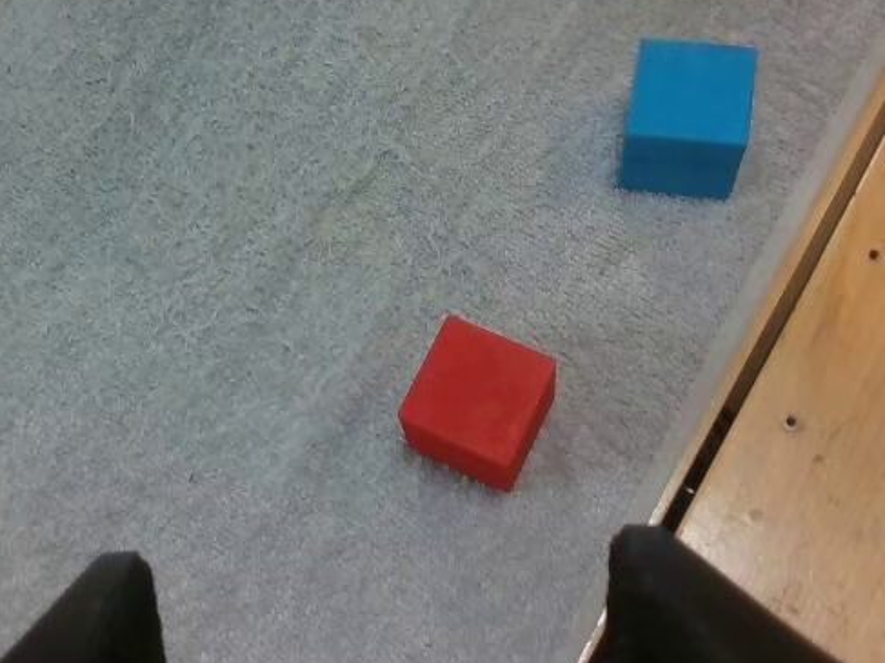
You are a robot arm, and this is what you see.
1. Suppose two copies of the small blue cube @ 689,120 slid sideways at the same speed in opposite directions. Which way, left or right, is the one that exits the photo first going?
right
2. From the viewpoint of someone looking out from the camera, is the small blue cube @ 689,120 on their left or right?
right
